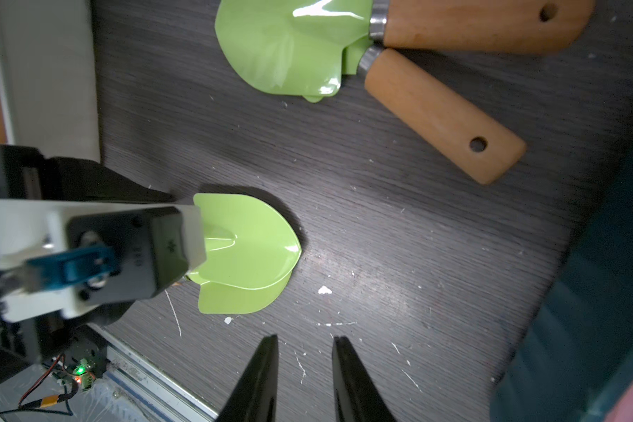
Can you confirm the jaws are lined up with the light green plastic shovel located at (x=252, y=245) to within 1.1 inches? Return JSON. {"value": false}
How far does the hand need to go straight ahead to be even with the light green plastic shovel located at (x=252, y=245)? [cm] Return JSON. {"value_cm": 9.6}
